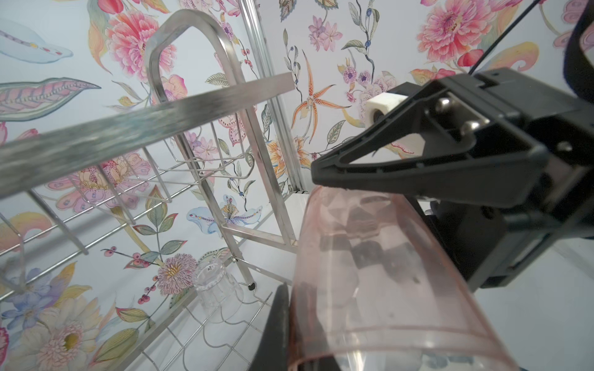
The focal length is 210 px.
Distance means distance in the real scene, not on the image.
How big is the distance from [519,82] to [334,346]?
12.7 cm

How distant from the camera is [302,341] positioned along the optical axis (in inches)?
2.54

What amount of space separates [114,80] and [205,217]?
0.334 metres

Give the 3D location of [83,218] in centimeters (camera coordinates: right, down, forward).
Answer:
(-37.7, 6.5, 37.4)

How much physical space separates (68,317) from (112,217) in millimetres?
162

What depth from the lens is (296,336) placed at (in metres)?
0.067

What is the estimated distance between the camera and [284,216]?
25.8cm

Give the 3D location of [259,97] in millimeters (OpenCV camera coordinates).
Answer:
(-22, -49, 132)

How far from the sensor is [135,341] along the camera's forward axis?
0.421 meters

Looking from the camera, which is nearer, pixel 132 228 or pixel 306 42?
pixel 132 228

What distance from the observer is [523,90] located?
88 millimetres

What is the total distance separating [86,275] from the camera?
0.375 meters

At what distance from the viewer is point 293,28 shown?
583 mm

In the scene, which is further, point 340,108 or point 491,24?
point 340,108

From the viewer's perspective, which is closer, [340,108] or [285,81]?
[285,81]

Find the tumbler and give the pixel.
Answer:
[385,288]

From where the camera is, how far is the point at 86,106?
374 millimetres

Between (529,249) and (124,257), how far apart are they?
56.5 cm
